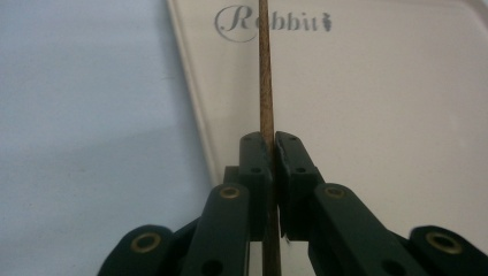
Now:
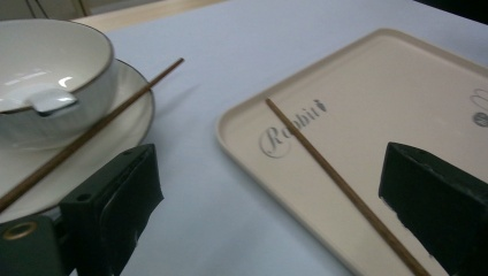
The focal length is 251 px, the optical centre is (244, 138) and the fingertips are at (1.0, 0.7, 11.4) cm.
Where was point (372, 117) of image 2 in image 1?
[377, 70]
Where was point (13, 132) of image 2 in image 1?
out of view
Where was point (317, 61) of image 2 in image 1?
out of view
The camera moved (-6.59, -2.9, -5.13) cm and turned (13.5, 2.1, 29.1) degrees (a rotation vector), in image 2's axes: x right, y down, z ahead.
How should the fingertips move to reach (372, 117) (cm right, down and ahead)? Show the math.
In image 1: (377, 70)
Lens distortion: small
Corrected for the turn = (377, 70) rotated by (-13.5, -2.1, -29.1) degrees = (326, 80)
Disparity in x = 326 − 372 = -46 px
Pixels from centre = 326 − 244 = 82 px
Depth = (focal length × move right − pixels from centre × move ahead) / disparity = (251 × (-6.59) − 82 × (-5.13)) / (-46) = (-1654.09 − (-420.66)) / (-46) = -1233.43 / (-46) = 26.8 cm
Right of the camera ≈ 13.9 cm
Down from the camera ≈ -2.2 cm
Offset = (right, down, depth) − fingertips = (13.9, -2.2, 26.8) − (1.0, 0.7, 11.4) = (12.9, -2.9, 15.4) cm
Would the fingertips close on that exact spot? no
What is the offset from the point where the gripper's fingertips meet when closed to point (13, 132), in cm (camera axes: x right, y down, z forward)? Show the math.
In image 1: out of view, so can't triangulate
Depth by eye ≈ 14.2 cm
Right of the camera = (x − centre x) × depth / focal length = (13 − 244) × 14.2 / 251 = -13.1 cm
Down from the camera = (y − centre y) × depth / focal length = (132 − 138) × 14.2 / 251 = -0.3 cm
Offset = (right, down, depth) − fingertips = (-13.1, -0.3, 14.2) − (1.0, 0.7, 11.4) = (-14.1, -1.0, 2.8) cm
Would the fingertips close on that exact spot? no
